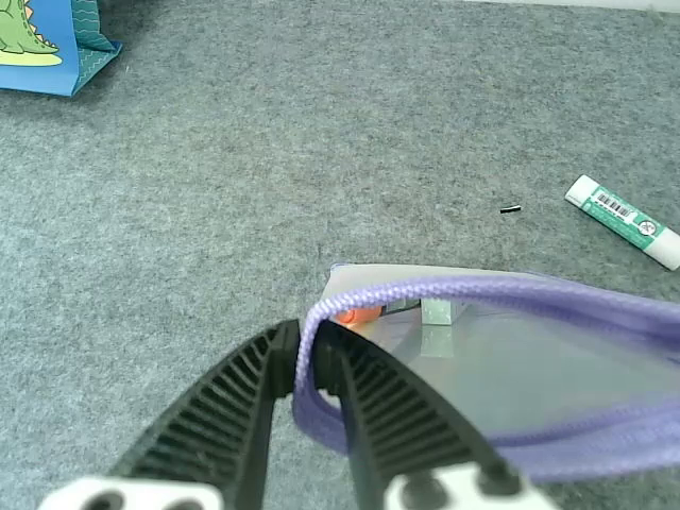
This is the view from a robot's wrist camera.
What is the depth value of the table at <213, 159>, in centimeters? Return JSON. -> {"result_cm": 28.5}
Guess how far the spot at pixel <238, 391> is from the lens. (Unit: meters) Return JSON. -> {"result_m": 0.101}
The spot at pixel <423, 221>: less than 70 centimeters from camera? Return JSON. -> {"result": true}
